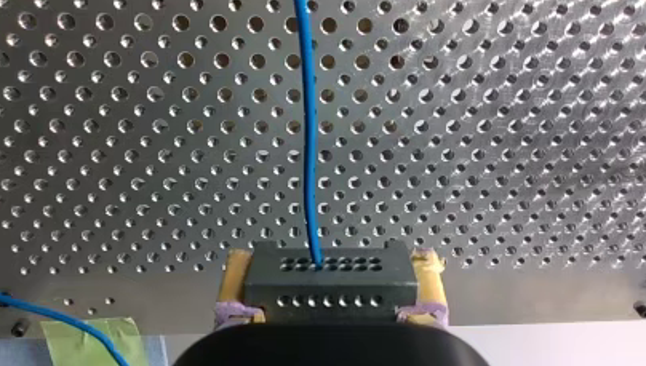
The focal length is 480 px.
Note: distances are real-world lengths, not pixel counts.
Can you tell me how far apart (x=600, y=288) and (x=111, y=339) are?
38.5 cm

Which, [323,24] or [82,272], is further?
[82,272]

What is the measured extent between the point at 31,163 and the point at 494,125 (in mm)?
287

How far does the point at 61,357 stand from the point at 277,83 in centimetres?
27.5

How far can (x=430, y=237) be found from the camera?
0.345 m

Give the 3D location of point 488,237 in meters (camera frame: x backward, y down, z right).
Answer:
(-0.348, 0.040, 0.120)

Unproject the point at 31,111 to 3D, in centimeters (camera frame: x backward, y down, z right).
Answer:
(-28.2, -4.1, -16.8)

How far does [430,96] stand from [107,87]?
0.188m

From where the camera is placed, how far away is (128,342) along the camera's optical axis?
0.374 m

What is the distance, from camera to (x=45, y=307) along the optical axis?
0.352 m

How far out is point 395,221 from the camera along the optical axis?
0.337 meters

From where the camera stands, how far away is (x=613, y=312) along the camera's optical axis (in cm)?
39.4

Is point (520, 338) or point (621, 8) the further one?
point (520, 338)

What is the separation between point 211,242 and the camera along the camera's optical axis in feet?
1.092

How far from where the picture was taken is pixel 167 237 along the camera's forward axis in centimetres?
32.8

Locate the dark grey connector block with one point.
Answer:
(330,288)

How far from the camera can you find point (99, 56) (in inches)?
10.57
